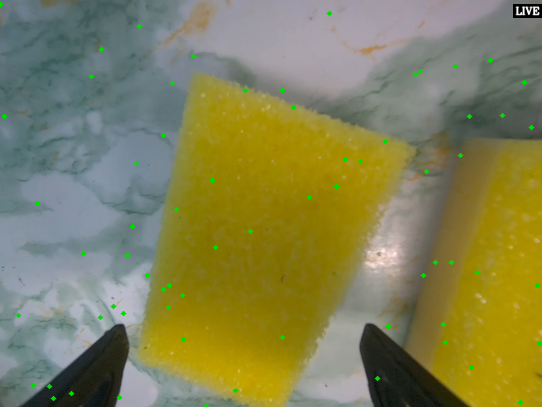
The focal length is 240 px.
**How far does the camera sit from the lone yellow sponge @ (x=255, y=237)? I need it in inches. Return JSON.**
{"answer_in": 3.3}

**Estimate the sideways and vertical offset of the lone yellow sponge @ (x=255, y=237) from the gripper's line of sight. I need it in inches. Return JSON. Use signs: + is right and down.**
{"right_in": 0.2, "down_in": -1.5}

